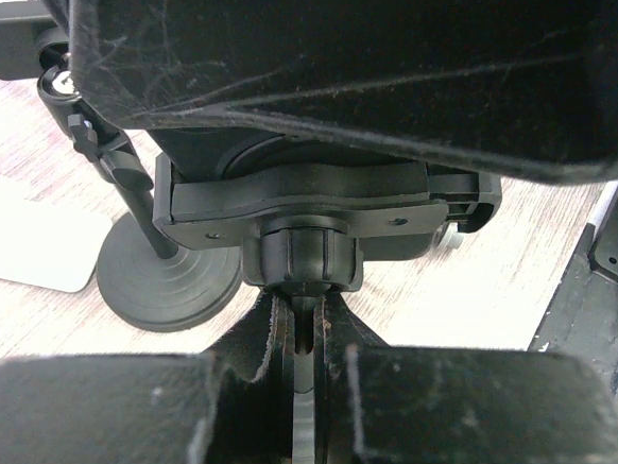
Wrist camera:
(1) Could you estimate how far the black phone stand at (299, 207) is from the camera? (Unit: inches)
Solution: 4.1
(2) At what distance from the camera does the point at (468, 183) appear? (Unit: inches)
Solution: 4.6
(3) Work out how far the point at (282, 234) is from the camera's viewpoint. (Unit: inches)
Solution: 4.3
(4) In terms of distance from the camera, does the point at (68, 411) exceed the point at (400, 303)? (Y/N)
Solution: N
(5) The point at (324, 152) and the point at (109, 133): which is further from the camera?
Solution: point at (109, 133)
